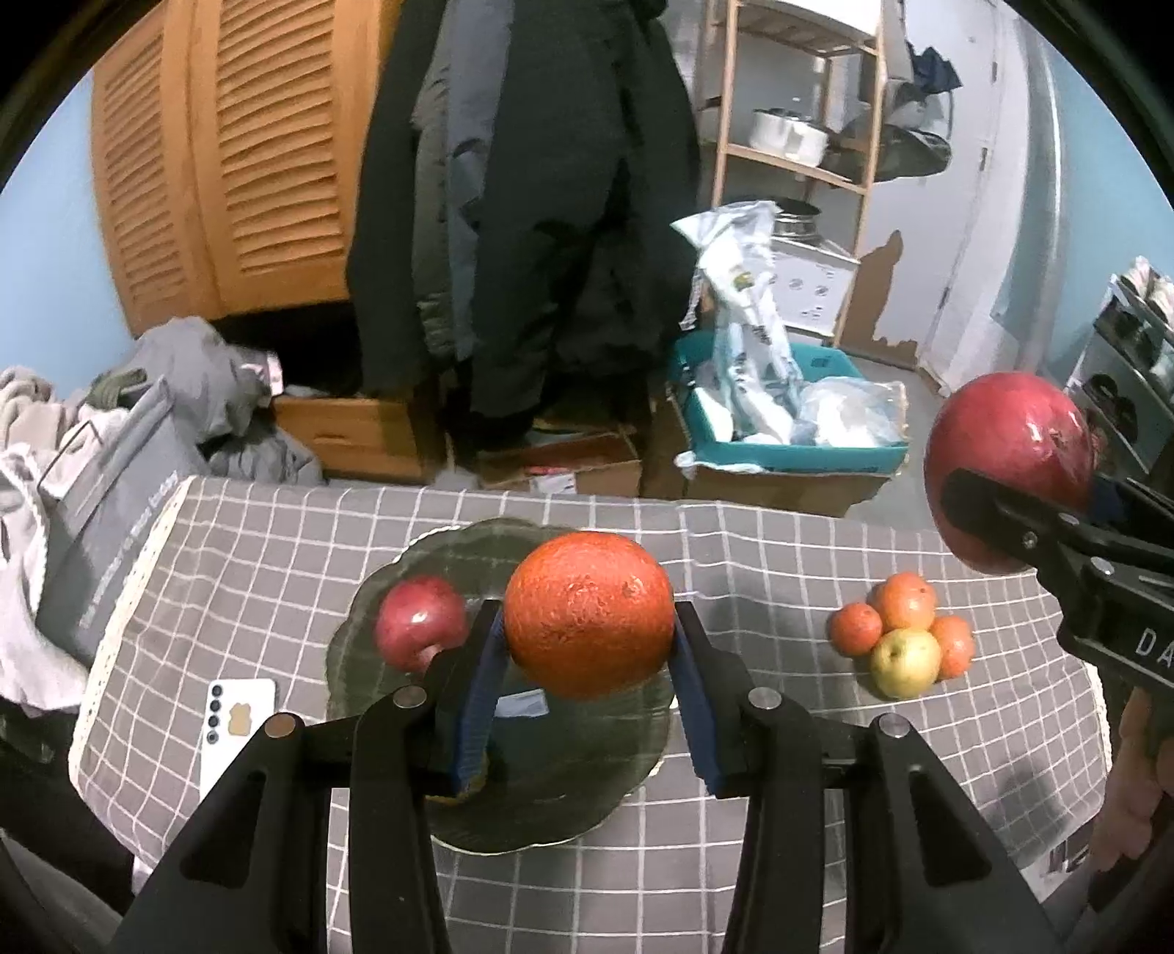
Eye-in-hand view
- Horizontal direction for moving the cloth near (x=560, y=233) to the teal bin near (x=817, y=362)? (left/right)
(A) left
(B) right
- B
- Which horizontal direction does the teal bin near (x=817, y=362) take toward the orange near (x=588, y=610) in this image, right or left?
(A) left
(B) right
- A
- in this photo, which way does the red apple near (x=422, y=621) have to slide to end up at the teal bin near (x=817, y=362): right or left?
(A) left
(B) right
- B
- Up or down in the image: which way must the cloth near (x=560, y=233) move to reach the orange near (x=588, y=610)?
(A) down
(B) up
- A
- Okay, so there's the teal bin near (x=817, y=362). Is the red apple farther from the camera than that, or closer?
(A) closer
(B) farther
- A
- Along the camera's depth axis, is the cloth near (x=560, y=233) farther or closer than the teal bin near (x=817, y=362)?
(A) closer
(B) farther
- A
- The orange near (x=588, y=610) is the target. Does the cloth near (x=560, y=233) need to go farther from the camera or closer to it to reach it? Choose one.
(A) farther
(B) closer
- B
